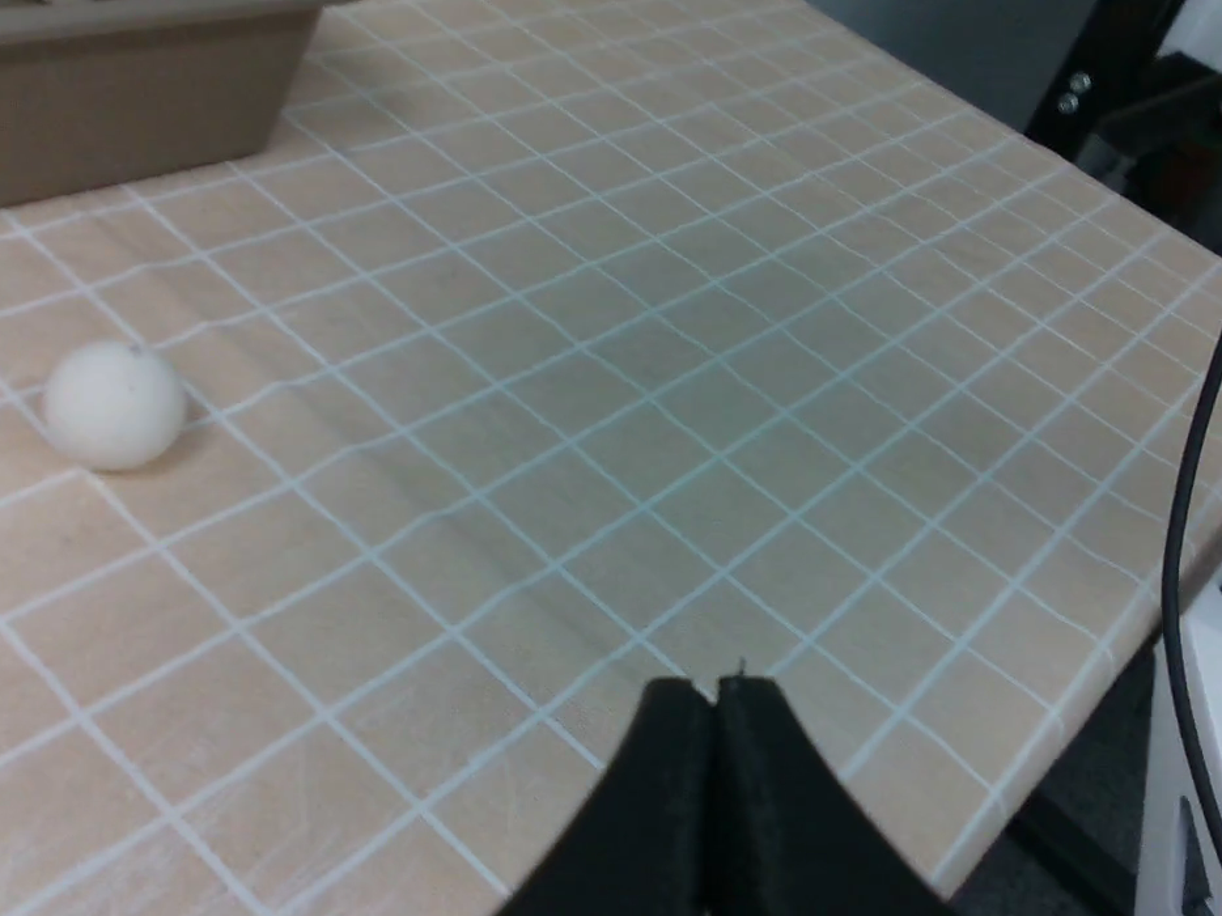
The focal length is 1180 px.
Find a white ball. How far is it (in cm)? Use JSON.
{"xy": [113, 405], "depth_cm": 34.6}
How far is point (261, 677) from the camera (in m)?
0.331
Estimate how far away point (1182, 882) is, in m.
0.453
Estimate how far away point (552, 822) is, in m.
0.324
